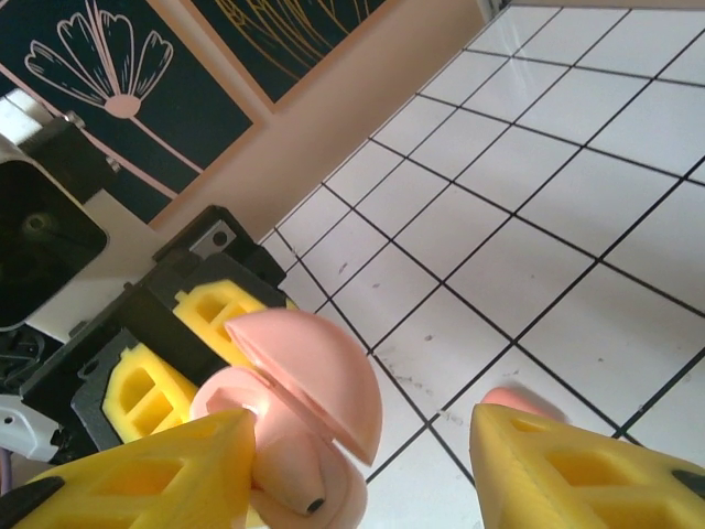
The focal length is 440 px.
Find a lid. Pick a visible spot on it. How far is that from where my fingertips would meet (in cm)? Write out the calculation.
Where the fingertips would meet: pixel (361, 429), depth ~ 9.3 cm
Lid: pixel (314, 364), depth ~ 8.7 cm
Forward = object depth - fingertip depth = 8.7 - 9.3 = -0.6 cm
Right of the fingertips ~ -1.0 cm
Down from the fingertips ~ -1.5 cm
Distance = sqrt(forward**2 + right**2 + down**2) = sqrt((-0.6)**2 + (-1.0)**2 + (-1.5)**2) = 1.9 cm
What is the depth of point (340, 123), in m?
0.711
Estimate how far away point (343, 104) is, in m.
0.699
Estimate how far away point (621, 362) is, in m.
0.313
